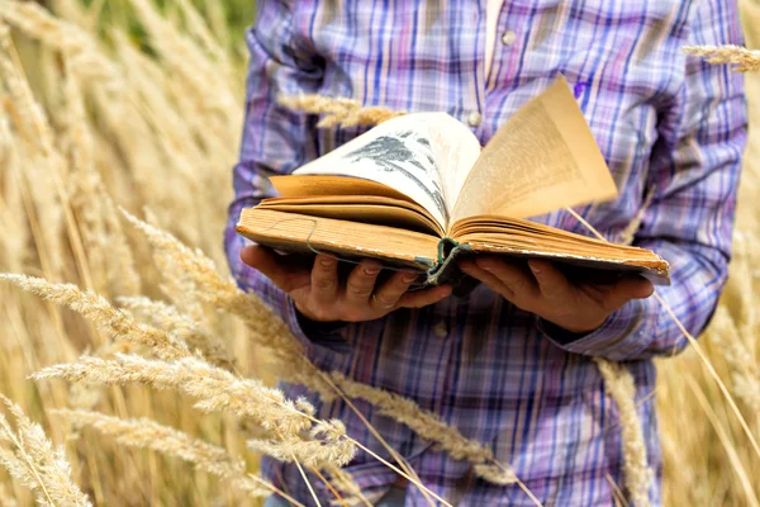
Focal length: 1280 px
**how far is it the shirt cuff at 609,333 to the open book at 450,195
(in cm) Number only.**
18.9

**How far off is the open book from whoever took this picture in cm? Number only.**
90.4

